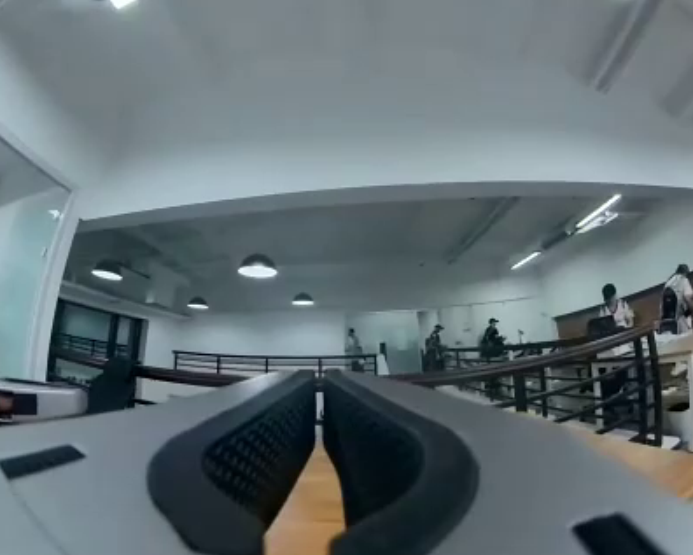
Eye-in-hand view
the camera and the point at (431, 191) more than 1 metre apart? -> yep
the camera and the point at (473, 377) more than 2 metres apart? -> nope
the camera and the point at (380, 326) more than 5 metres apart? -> yep
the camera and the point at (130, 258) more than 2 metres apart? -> yep
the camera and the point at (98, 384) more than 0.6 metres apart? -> yep
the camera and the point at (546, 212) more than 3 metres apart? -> yep
